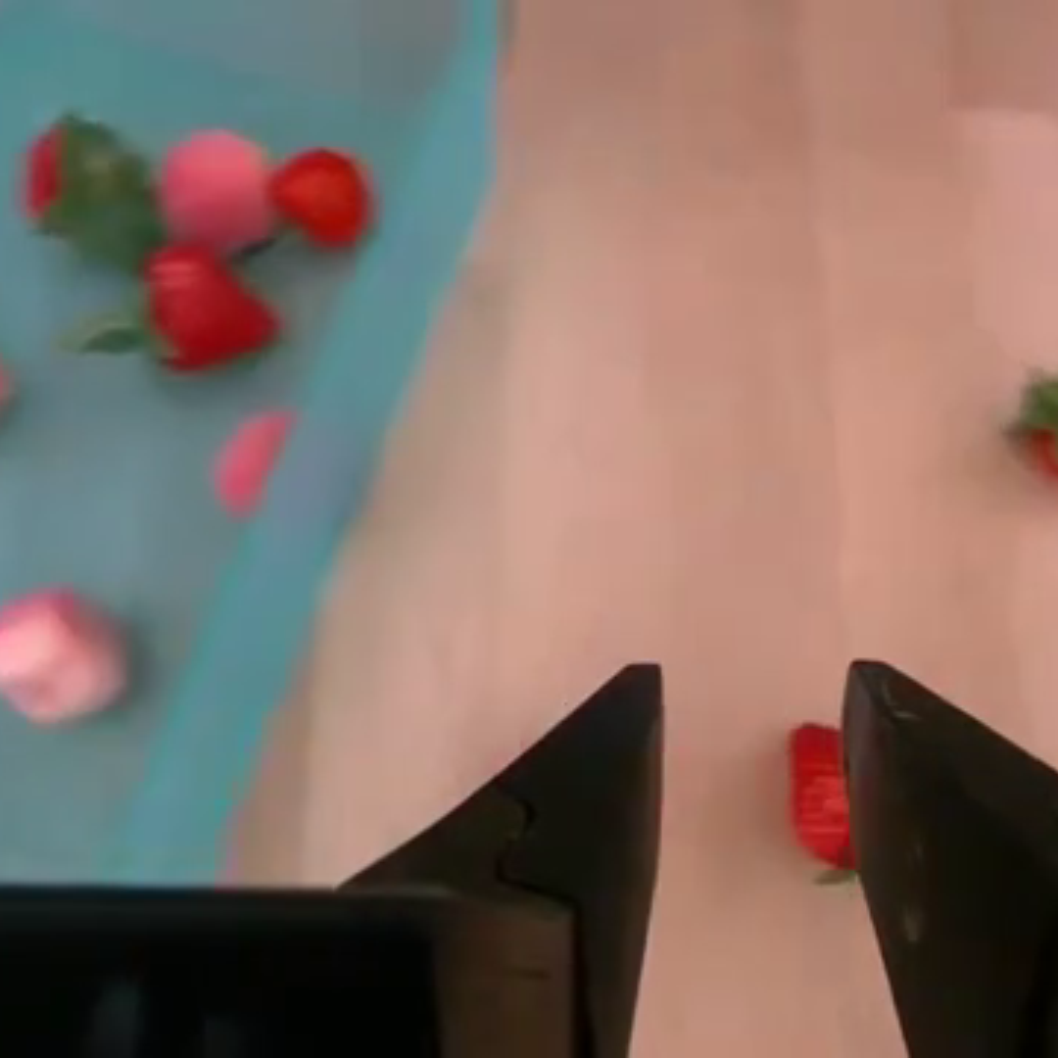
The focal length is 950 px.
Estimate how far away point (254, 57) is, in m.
0.297
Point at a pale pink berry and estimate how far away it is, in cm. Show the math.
Location: (45, 650)
Edges: (2, 605), (104, 707)
Apparent size = sqrt((104 - 2)^2 + (707 - 605)^2) = 144 px
Physical size: about 3.3 cm
Distance from the camera = focal length * physical size / apparent size = 950 * 3.3 / 144 = 21.8 cm
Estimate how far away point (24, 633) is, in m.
0.221
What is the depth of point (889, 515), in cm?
27.1
